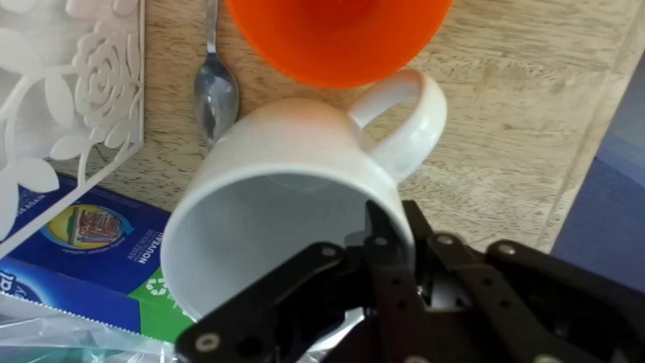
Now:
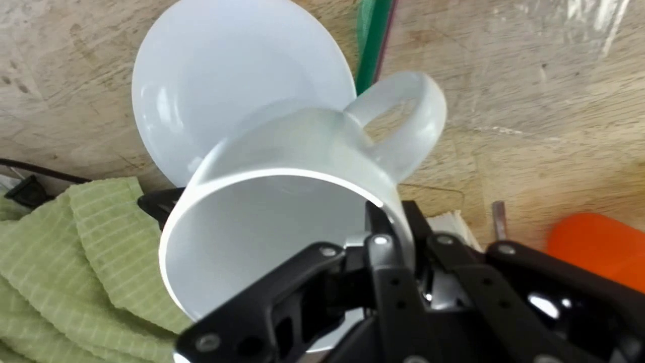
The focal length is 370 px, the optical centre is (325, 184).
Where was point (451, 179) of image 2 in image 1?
out of view
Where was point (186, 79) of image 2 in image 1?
out of view
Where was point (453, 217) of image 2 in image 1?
out of view
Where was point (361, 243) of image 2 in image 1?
moved
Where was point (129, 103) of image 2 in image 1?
out of view
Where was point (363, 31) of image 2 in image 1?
out of view
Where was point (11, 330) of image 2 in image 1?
out of view
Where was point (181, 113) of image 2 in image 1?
out of view
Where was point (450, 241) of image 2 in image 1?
on the gripper
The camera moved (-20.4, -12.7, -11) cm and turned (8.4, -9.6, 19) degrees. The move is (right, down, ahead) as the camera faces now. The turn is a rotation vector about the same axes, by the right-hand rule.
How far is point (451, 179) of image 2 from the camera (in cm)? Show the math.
In image 1: out of view, so can't triangulate
Depth ≈ 30.1 cm
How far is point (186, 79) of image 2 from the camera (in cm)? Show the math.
In image 1: out of view, so can't triangulate
Depth ≈ 27.9 cm
